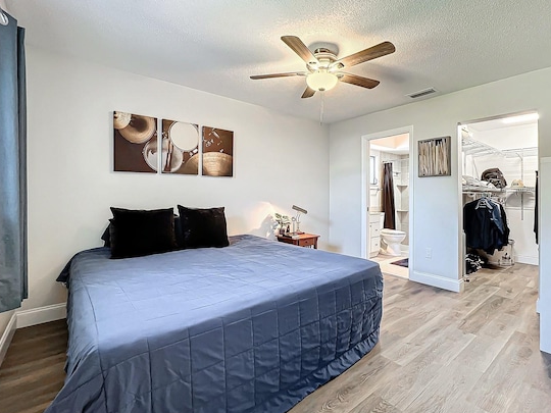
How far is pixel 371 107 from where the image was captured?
12.9 feet

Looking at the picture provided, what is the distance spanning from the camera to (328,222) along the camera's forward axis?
16.4 feet

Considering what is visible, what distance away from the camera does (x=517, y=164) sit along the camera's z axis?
4.77 metres

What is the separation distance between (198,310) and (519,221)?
5711 mm

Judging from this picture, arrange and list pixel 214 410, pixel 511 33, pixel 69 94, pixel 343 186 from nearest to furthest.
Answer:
1. pixel 214 410
2. pixel 511 33
3. pixel 69 94
4. pixel 343 186

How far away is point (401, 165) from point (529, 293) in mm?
3703

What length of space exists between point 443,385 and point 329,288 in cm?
92

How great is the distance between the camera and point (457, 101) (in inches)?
128

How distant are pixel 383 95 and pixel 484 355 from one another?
286cm

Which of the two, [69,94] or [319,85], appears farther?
[69,94]

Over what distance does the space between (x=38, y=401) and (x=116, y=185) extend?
6.22 ft

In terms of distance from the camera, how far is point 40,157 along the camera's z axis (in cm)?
270

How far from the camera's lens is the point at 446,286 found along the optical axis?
11.3 ft

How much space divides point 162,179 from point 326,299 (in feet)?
7.81

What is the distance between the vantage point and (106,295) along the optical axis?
163 cm

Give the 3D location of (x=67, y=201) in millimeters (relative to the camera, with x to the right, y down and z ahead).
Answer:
(-1950, -56, 2840)

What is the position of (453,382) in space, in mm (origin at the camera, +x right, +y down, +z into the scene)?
(1136, 1117, 1771)

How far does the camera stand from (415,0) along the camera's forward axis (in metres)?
1.74

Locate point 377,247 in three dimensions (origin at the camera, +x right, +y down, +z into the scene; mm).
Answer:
(2009, 792, 5475)

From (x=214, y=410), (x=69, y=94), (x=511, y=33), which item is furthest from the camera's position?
(x=69, y=94)

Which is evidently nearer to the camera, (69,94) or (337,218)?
(69,94)

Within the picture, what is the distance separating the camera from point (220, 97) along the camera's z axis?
3.68 meters

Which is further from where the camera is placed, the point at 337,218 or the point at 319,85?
the point at 337,218
